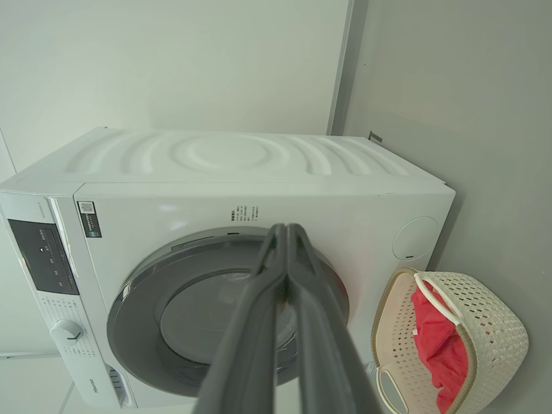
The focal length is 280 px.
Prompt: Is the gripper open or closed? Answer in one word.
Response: Closed

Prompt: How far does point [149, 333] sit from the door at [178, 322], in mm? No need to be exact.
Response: 56 millimeters.

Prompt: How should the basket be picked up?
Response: Lift it by its handles.

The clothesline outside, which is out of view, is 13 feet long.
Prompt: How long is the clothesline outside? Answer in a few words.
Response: 13 feet long

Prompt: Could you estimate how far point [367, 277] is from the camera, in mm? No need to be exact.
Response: 568 millimeters.

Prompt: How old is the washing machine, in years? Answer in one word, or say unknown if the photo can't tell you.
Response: Unknown

